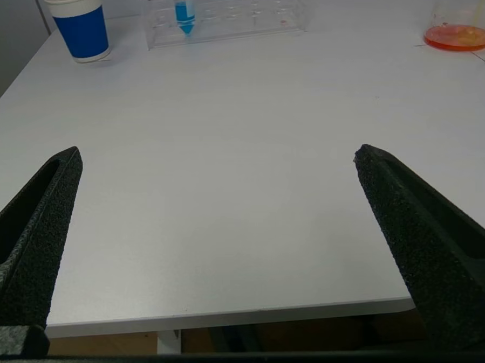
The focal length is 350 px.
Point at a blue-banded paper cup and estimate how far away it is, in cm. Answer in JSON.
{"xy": [75, 11], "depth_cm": 46.2}
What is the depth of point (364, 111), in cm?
34.2
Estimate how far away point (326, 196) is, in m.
0.271
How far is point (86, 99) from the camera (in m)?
0.434
